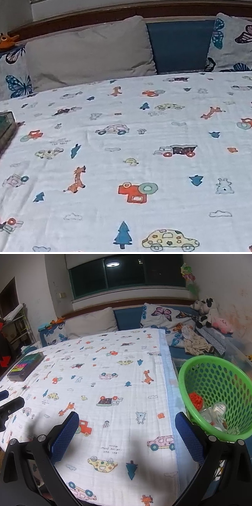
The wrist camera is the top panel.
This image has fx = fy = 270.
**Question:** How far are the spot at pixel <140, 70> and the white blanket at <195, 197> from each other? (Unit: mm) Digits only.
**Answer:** 1006

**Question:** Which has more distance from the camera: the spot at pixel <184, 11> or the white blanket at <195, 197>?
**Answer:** spot at pixel <184, 11>

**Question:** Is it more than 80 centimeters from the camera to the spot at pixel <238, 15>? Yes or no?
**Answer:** Yes.

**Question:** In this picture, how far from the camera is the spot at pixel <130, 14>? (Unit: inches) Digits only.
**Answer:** 60.2

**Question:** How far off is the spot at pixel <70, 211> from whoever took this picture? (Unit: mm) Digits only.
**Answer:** 289

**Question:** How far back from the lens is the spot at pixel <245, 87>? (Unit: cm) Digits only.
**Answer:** 52.8

